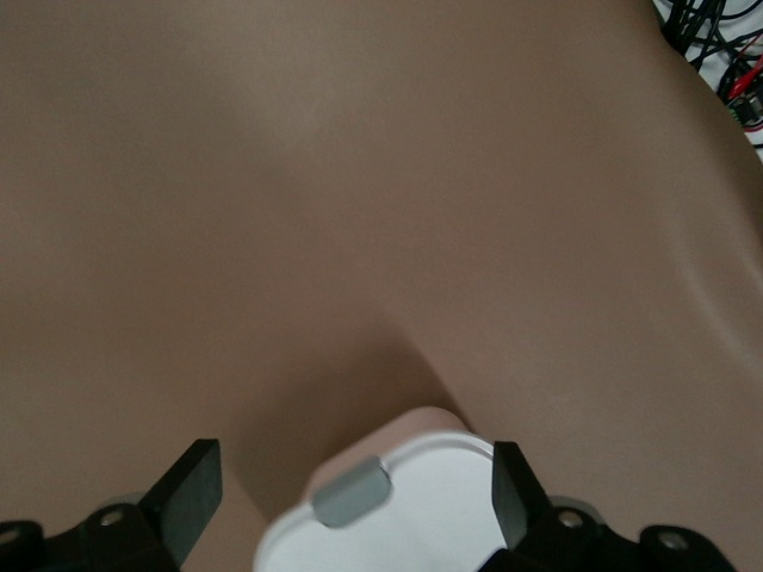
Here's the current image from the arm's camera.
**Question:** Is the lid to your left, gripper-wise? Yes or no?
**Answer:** No.

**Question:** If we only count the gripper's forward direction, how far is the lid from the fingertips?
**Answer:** 19.1 cm.

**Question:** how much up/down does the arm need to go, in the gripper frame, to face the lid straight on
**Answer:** Down 12.9 cm.

